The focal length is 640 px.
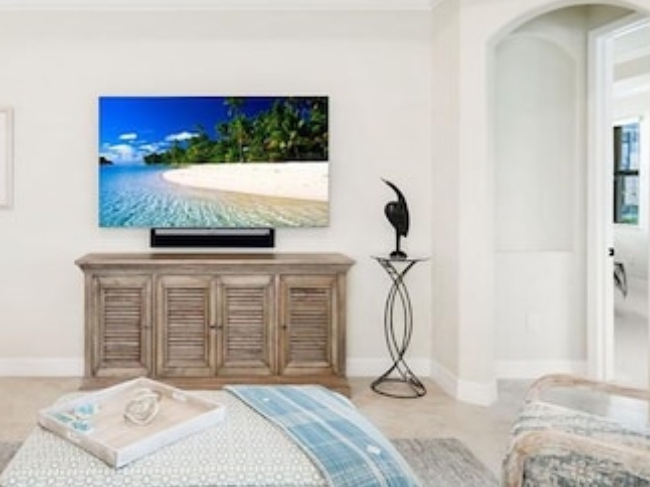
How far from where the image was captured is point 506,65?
4644mm

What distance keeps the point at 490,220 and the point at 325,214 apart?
1.03 meters

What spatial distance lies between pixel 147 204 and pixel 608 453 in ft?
10.2

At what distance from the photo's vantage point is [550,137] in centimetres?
472

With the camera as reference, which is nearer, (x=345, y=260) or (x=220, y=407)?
(x=220, y=407)

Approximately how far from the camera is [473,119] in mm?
4085

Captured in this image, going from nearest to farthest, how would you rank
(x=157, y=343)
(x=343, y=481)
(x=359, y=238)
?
(x=343, y=481) → (x=157, y=343) → (x=359, y=238)

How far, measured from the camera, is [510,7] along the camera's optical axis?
3.96 meters

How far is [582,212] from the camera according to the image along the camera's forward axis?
4.71 meters

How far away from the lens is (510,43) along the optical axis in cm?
462

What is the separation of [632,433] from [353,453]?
0.94m

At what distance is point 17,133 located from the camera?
4062 mm

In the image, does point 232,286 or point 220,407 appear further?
point 232,286

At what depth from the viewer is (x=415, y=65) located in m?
4.53

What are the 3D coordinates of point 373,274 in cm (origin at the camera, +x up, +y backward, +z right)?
(-21, -455, 31)

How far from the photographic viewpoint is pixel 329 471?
1.90m

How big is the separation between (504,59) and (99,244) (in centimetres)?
305

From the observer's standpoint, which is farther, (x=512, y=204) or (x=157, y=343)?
(x=512, y=204)

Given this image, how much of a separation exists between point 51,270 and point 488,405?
115 inches

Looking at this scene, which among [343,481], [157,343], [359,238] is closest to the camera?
[343,481]

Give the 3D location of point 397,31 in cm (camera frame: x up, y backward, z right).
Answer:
(145, -449, 47)

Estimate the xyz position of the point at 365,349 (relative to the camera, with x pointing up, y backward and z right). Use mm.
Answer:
(-725, -4549, 250)

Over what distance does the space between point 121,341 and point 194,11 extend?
225 cm
